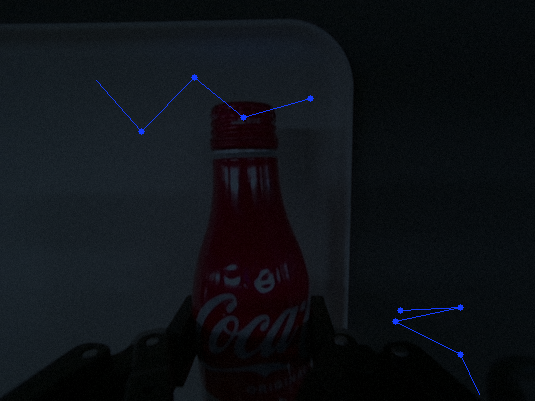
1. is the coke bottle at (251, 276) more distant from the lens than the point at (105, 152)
no
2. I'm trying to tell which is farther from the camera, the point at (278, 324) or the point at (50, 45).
Comparing the point at (50, 45) and the point at (278, 324), the more distant object is the point at (50, 45).
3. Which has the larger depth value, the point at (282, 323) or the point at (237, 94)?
From the camera's viewpoint, the farther of the point at (282, 323) and the point at (237, 94) is the point at (237, 94).
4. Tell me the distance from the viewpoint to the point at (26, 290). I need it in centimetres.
The point at (26, 290) is at a depth of 19.8 cm.
